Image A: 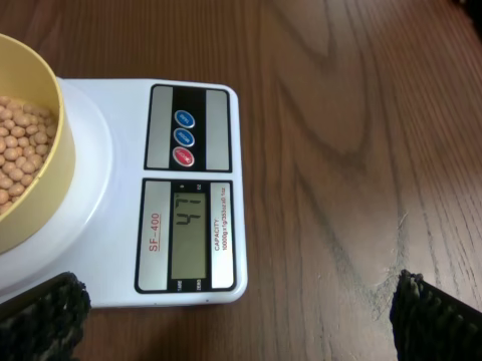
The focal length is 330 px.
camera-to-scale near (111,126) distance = 21.4 cm
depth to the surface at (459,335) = 7.2 cm
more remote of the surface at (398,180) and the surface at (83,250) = the surface at (398,180)
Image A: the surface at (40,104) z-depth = 18.9 cm
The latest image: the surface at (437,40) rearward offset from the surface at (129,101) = 7.6 cm
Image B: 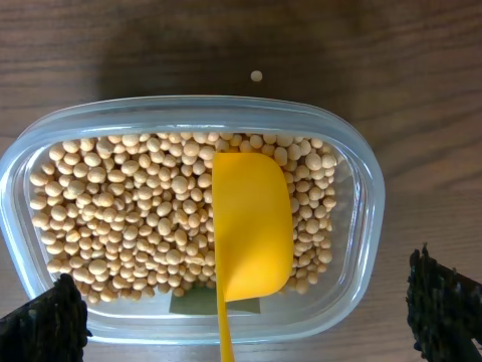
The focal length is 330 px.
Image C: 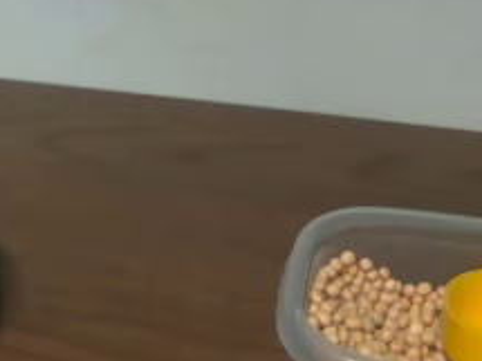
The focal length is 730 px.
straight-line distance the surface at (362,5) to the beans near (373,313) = 32.6 cm
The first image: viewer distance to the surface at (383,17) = 31.0 cm
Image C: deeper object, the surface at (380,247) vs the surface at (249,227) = the surface at (249,227)
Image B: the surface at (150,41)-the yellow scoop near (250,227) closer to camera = the yellow scoop near (250,227)
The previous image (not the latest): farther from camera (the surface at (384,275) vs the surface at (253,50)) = the surface at (384,275)
